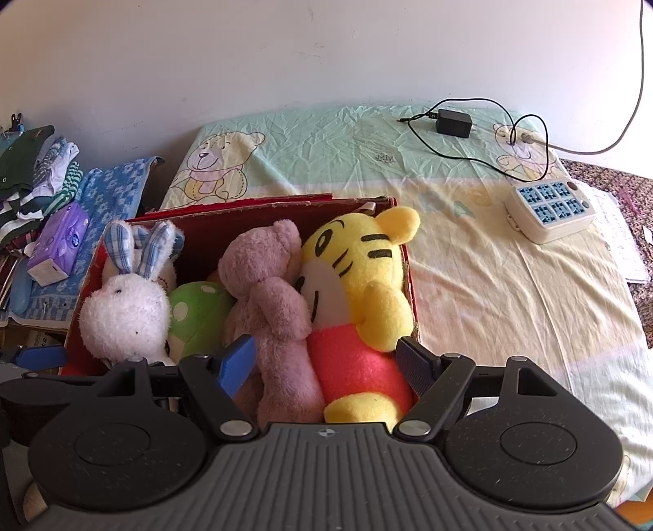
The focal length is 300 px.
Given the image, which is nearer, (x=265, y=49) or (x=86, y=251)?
(x=86, y=251)

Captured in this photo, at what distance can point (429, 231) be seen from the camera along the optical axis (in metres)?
0.393

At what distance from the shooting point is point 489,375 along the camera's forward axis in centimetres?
8.1

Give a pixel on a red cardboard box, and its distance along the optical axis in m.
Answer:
[261, 206], 0.255 m

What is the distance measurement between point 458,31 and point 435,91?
0.515ft

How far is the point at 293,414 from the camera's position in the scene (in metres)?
0.167

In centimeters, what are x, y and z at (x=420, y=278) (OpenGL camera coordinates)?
(11.1, -1.6, -35.5)

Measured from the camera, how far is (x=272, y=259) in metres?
0.210

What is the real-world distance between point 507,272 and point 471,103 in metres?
0.449

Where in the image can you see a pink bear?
(264,302)

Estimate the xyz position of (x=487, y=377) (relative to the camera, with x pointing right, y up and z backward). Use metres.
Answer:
(0.050, -0.035, -0.081)

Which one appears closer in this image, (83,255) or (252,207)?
(252,207)

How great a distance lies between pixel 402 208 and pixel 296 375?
13.5 cm

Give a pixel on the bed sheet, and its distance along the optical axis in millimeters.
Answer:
(489, 286), 340 millimeters

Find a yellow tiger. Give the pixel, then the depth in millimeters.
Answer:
(358, 293), 190 millimeters

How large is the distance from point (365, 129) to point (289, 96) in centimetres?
18.8

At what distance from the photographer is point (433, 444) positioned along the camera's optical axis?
0.054m

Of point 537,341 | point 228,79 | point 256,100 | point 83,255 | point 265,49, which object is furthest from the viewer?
point 256,100

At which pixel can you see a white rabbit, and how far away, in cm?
[122,314], 17.3 cm

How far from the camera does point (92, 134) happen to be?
1.883 ft

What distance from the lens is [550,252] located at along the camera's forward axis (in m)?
0.358

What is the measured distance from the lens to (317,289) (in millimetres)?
209

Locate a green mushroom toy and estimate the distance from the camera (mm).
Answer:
(196, 314), 223 mm
